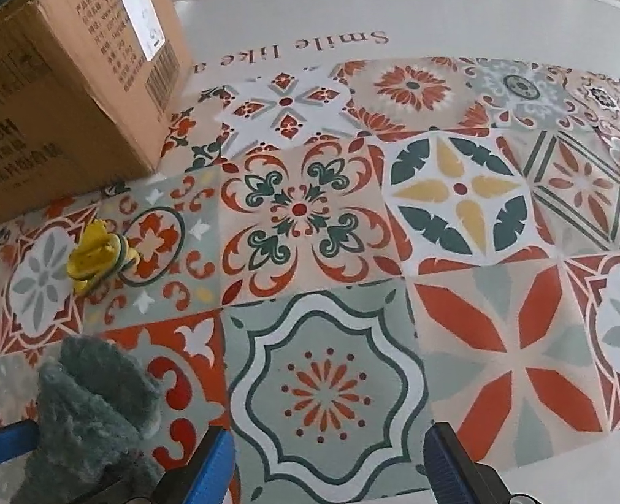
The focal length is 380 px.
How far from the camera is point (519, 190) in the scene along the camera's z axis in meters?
0.20

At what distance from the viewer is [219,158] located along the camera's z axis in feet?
0.79

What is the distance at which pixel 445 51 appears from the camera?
0.28 metres

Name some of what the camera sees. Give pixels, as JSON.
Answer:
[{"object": "box", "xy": [34, 114]}]

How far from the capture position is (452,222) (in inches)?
7.63

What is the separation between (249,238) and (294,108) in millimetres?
108

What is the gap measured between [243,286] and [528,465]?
16.5cm

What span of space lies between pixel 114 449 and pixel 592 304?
0.25 metres

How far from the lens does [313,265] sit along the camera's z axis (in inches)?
7.53

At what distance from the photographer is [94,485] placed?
12.3 cm

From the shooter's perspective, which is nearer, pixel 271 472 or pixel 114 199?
pixel 271 472

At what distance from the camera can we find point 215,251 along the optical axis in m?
0.20

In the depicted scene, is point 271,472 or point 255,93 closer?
point 271,472

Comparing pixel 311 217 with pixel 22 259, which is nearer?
pixel 311 217

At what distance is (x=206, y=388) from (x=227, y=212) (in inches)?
3.89

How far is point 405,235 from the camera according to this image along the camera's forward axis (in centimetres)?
19.3

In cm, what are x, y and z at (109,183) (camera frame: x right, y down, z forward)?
(-14.1, -5.5, 24.1)

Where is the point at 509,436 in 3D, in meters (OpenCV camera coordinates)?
(0.091, 0.079, 0.138)
